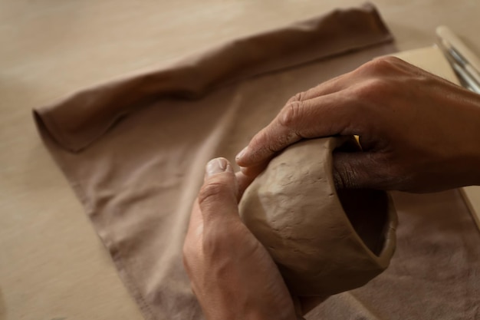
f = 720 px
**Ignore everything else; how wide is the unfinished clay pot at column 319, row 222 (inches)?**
3.9 inches

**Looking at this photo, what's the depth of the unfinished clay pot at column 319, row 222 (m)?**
0.443 meters

